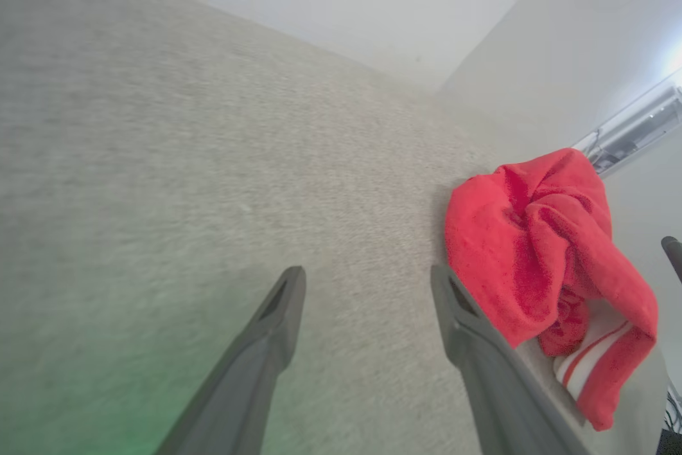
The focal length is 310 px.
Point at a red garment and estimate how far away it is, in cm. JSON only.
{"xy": [534, 256], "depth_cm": 19.8}
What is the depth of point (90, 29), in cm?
16.0
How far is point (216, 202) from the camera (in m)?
0.146
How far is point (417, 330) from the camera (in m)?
0.178
